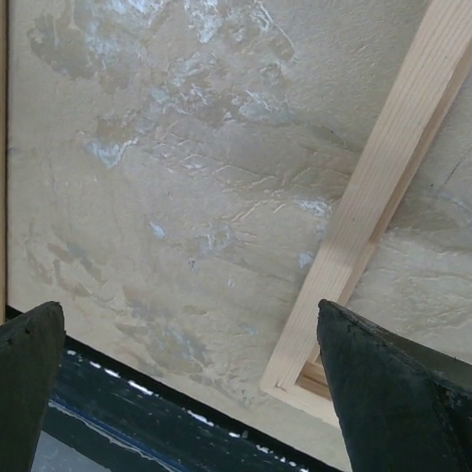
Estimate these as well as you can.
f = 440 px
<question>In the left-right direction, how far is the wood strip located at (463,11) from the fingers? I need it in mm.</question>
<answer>77 mm right</answer>
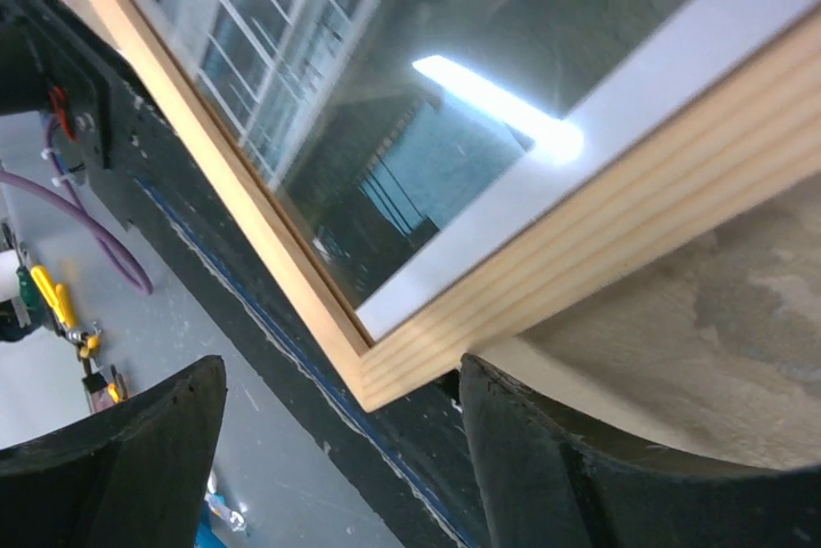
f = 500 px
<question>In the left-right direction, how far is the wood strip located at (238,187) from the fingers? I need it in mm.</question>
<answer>44 mm left</answer>
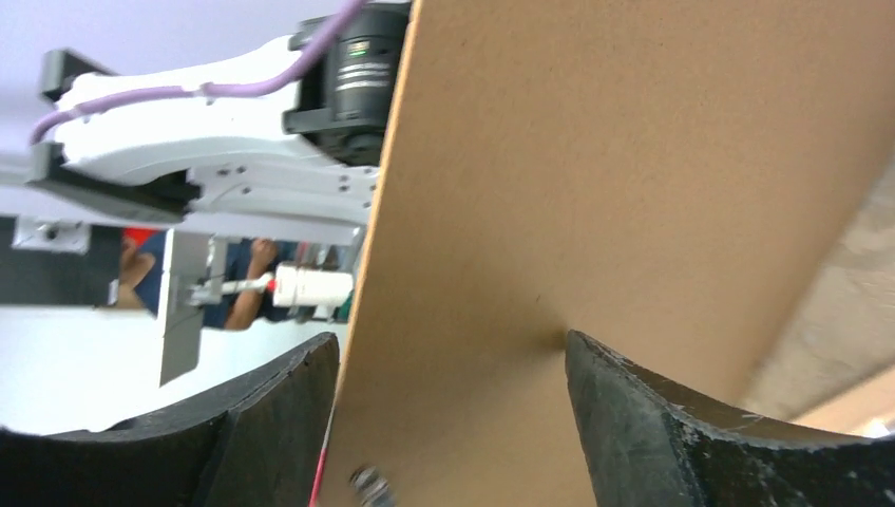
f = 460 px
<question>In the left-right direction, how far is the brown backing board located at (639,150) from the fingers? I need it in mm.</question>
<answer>60 mm right</answer>
